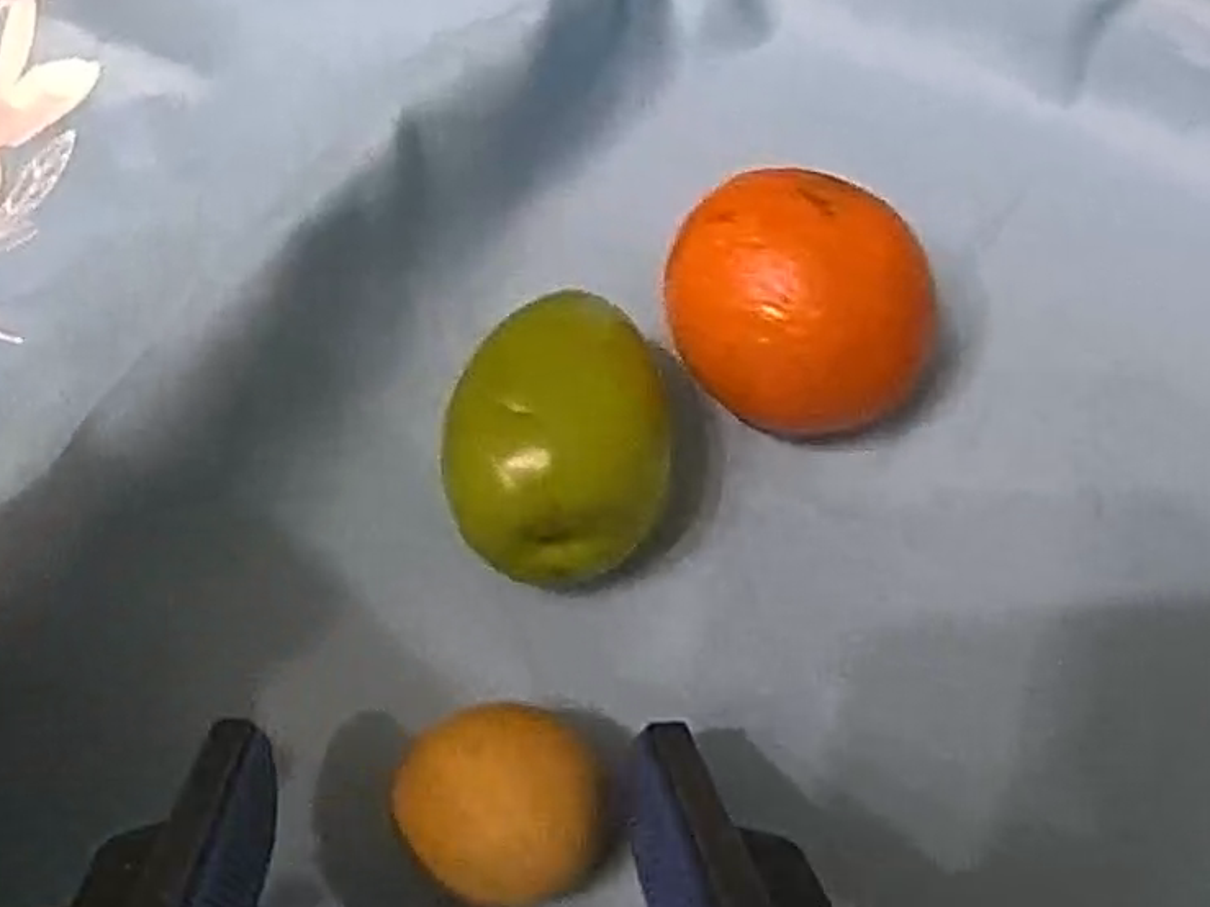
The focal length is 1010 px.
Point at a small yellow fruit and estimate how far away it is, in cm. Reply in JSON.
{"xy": [496, 807], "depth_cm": 11.5}
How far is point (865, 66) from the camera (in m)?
0.194
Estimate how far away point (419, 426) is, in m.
0.165
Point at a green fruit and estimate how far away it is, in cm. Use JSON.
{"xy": [559, 439], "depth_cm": 12.9}
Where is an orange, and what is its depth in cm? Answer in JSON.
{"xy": [798, 298], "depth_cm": 13.2}
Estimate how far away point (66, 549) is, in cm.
13.6
